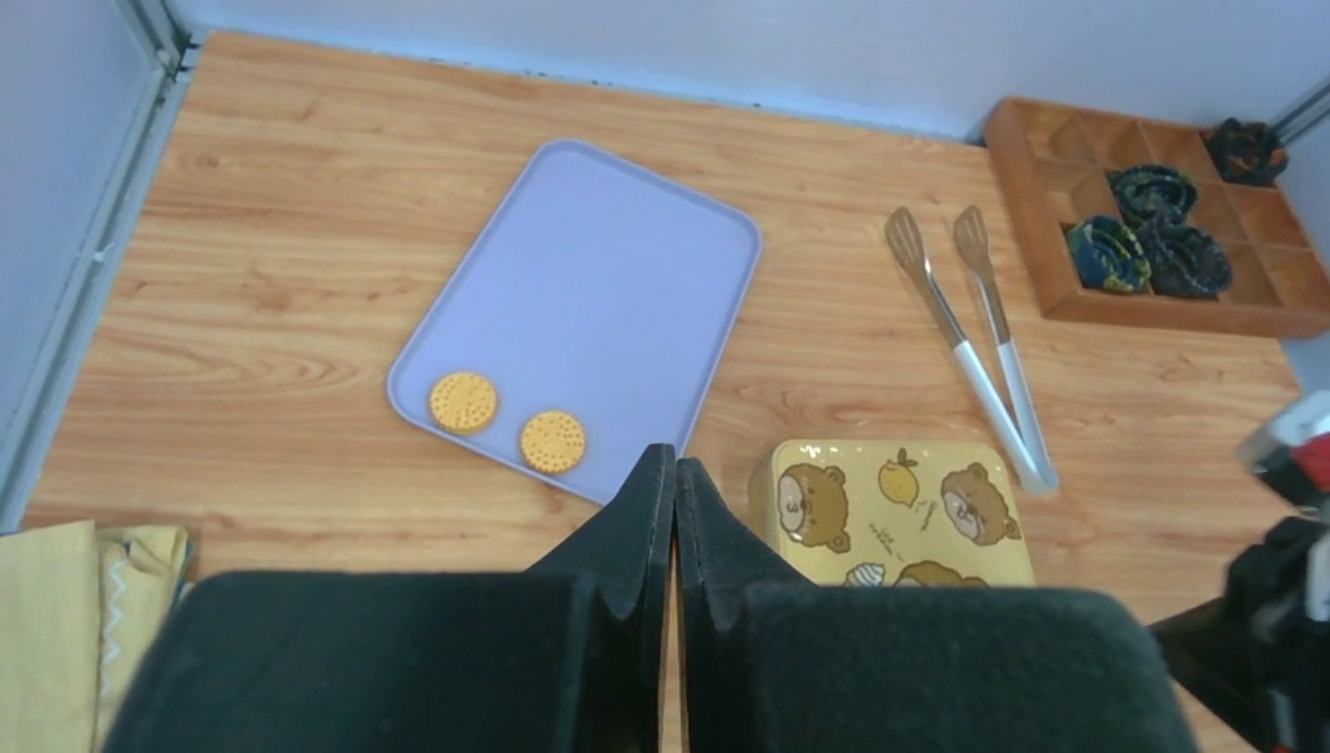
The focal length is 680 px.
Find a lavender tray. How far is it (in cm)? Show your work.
Position in the image: (584, 309)
Opposite edges: (459, 266), (711, 376)
Span in pixels = sqrt((711 - 459)**2 + (376 - 266)**2) = 275 px
Physical span ~ 22.3 cm
Depth = focal length * physical span / span in pixels = 680 * 22.3 / 275 = 55.1 cm
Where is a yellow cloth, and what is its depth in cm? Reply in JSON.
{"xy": [90, 581], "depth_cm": 36.2}
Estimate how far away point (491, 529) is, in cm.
46.9
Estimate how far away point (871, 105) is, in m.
0.746
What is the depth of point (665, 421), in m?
0.529
